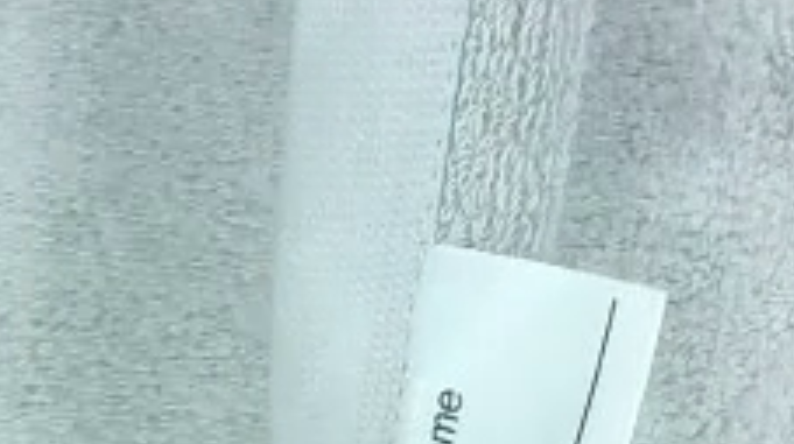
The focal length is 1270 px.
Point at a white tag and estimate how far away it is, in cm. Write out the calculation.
Position in the image: (529, 354)
Edge pixels: (409, 379), (631, 430)
Span in the image = sqrt((631 - 409)**2 + (430 - 379)**2) = 228 px
Physical span ~ 2.6 cm
Distance = focal length * physical span / span in the image = 1270 * 2.6 / 228 = 14.5 cm
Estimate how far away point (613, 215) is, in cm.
20.3
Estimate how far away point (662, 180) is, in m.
0.20
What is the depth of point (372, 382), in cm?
14.4
